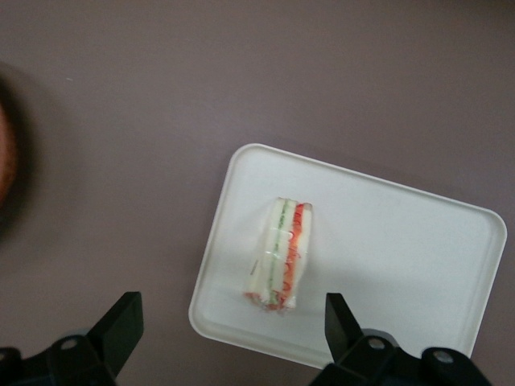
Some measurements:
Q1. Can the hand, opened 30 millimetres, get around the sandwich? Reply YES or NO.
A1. NO.

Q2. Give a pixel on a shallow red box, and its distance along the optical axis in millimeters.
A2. No shallow red box visible.

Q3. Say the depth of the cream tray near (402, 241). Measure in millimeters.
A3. Roughly 416 millimetres.

